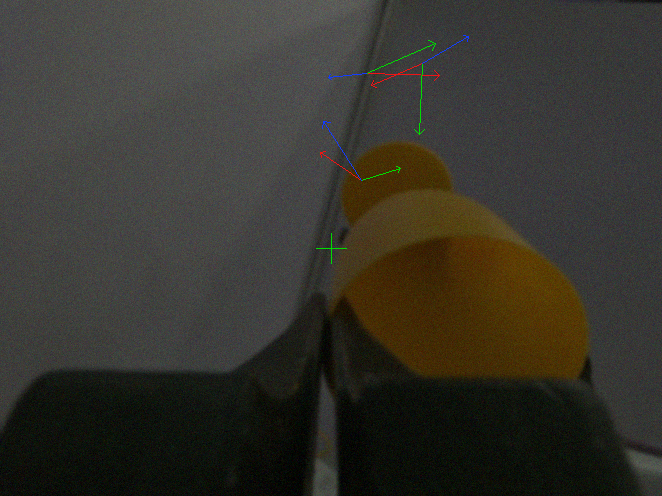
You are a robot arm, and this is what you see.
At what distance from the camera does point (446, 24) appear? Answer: Somewhere near 73.6 centimeters.
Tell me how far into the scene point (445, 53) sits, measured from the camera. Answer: 73.9 centimeters or so.
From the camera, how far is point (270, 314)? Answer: 82.3 centimeters.
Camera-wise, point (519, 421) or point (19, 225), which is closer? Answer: Point (519, 421), it seems.
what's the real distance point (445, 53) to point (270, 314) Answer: The distance is about 60.6 centimeters.
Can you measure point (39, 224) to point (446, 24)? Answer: Around 72.4 centimeters, point to point.
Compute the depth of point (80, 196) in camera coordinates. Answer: Roughly 42.0 centimeters.
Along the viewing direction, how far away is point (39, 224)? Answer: Estimated at 39.5 centimeters.
